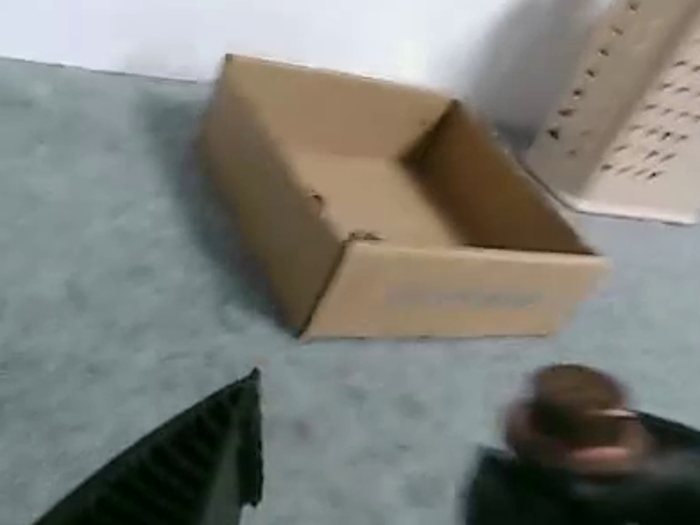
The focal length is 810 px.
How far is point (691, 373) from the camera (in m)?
0.426
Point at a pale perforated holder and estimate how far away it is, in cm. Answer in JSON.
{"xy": [688, 70], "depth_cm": 52.1}
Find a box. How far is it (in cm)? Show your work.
Pixel: (389, 219)
Endpoints: (219, 187), (590, 250)
Apparent span = √((590 - 219)² + (250 - 187)²) = 376 px
Actual span ≈ 18.5 cm
Depth = focal length · actual span / apparent span = 810 · 18.5 / 376 = 39.9 cm
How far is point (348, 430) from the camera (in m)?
0.300
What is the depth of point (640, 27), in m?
0.501
